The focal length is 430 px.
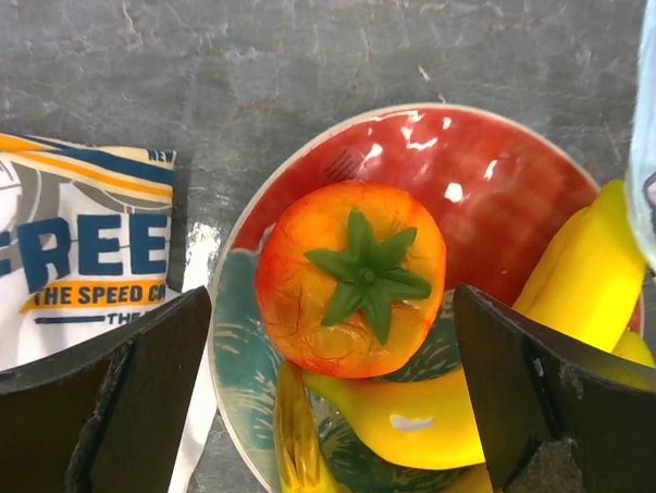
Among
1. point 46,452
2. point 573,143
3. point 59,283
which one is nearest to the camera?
point 46,452

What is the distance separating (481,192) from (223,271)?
0.134m

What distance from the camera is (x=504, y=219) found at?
221 millimetres

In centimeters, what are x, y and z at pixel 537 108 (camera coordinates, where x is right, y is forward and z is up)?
(11.8, 23.6, 7.8)

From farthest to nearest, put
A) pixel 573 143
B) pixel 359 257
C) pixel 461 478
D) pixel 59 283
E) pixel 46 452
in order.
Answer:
pixel 573 143 → pixel 461 478 → pixel 59 283 → pixel 359 257 → pixel 46 452

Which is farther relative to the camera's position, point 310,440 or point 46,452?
point 310,440

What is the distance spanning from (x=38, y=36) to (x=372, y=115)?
165 mm

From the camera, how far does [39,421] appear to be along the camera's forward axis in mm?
65

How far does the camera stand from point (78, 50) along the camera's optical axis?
207 mm

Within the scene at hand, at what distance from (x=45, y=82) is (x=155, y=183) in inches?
3.23

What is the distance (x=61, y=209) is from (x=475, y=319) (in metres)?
0.156

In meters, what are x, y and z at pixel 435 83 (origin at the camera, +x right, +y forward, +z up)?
(0.058, 0.229, 0.088)

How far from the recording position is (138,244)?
0.183 meters

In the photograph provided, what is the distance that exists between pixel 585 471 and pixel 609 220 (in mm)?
125

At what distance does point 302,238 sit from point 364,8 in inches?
5.76

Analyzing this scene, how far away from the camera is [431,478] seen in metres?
0.212

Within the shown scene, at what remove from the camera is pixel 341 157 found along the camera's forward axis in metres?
0.199

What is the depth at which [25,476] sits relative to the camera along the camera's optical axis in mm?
64

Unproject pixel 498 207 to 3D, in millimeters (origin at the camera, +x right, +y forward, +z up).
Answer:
(89, 220, 20)

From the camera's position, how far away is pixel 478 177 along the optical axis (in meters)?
0.216

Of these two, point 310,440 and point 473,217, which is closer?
point 310,440

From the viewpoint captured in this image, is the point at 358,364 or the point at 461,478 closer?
the point at 358,364

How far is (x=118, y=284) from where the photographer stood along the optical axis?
7.09 inches
